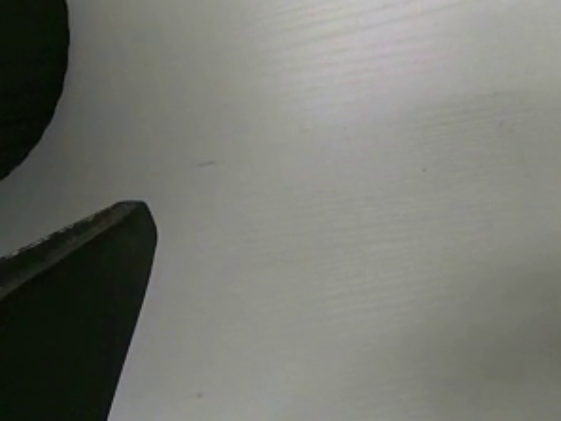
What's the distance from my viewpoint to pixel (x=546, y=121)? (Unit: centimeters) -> 31.7 cm
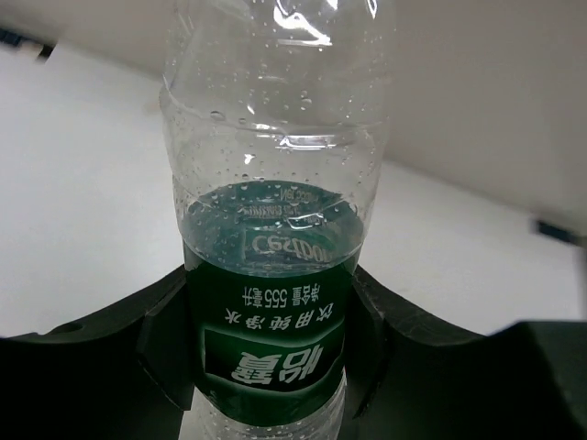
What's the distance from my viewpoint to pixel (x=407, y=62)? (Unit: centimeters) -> 43.7 cm
